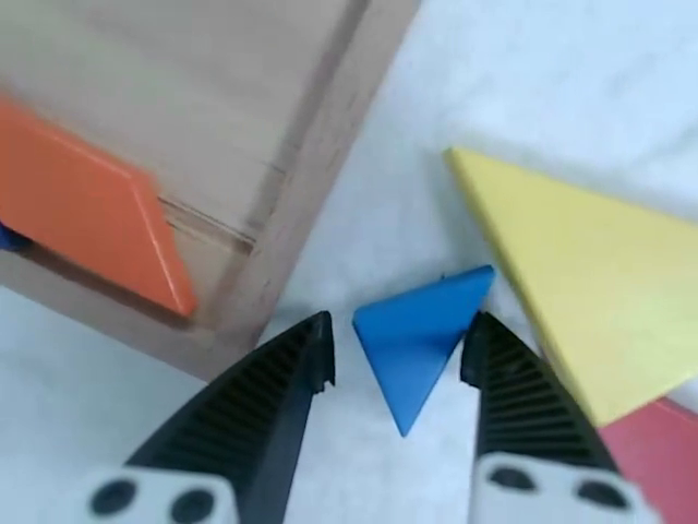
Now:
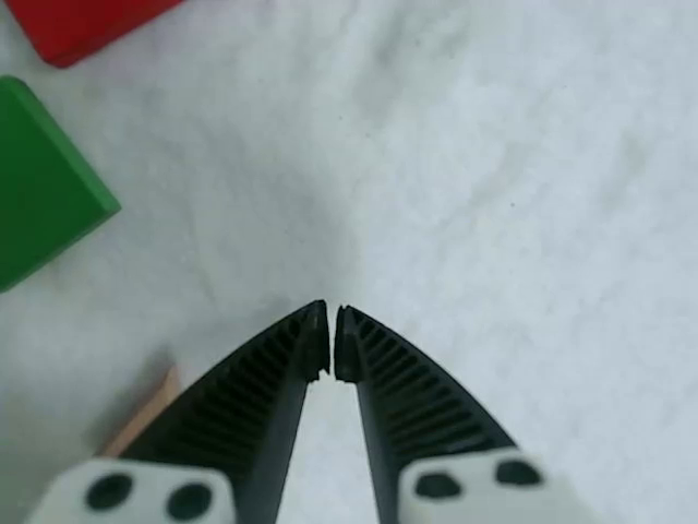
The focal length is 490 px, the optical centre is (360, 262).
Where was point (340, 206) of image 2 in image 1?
out of view
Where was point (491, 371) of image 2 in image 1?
out of view
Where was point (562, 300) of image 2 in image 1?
out of view
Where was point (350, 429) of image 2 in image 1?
out of view
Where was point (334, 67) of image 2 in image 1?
out of view
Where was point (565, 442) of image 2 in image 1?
out of view
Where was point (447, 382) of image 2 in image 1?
on the gripper
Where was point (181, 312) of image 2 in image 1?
out of view
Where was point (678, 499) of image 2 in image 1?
out of view
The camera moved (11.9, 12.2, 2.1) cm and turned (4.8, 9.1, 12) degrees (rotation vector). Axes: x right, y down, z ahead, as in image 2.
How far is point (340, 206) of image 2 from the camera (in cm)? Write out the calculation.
Same point in image 1: out of view, so can't triangulate
Depth by eye ≈ 12.3 cm
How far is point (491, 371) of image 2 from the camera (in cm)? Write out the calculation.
Same point in image 1: out of view, so can't triangulate
Depth by eye ≈ 13.3 cm
